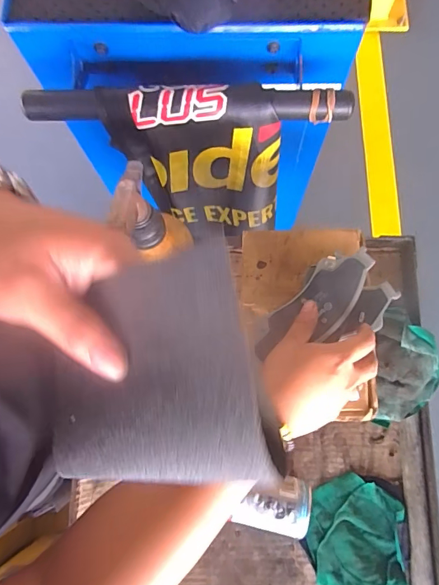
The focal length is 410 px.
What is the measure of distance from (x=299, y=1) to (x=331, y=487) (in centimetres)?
62.5

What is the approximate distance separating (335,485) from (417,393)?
16.1 centimetres

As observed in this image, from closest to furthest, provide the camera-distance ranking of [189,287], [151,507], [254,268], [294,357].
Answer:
1. [189,287]
2. [151,507]
3. [294,357]
4. [254,268]

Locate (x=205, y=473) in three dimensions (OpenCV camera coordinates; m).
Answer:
(-0.006, 0.082, 0.183)

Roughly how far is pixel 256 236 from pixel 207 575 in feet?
1.43

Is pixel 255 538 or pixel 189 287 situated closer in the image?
pixel 189 287

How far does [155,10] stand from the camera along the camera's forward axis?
49.6 cm

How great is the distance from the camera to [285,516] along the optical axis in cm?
46.9

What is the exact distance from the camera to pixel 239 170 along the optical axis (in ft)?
1.98

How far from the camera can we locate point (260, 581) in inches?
20.02

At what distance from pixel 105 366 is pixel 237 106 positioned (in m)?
0.43

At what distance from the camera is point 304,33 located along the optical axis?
509mm

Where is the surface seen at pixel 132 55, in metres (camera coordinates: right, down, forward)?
(-0.119, -0.324, 0.558)

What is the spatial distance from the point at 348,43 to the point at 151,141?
0.947 ft

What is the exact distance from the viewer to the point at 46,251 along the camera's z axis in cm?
19.5

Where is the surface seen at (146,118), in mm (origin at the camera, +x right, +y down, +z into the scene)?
(-94, -227, 533)

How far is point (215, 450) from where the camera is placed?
7.03 inches

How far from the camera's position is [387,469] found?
1.732ft

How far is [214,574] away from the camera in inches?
20.07

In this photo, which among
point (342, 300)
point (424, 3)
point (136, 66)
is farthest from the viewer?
point (424, 3)

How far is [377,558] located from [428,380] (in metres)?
0.23

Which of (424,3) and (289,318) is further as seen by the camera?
(424,3)

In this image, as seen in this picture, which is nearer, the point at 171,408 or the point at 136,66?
the point at 171,408
